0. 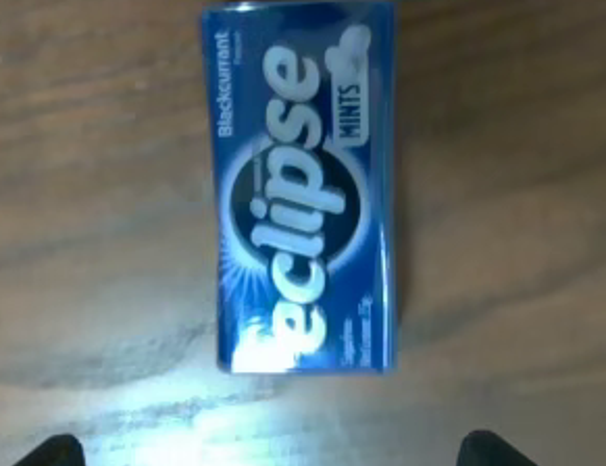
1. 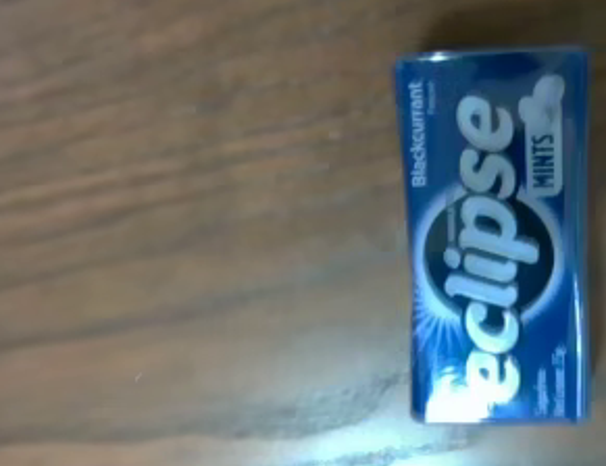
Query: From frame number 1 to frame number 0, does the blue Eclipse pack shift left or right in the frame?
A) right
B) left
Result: B
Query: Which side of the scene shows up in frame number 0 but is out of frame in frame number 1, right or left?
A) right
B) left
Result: A
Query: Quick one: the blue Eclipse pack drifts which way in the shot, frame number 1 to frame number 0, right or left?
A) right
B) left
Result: B
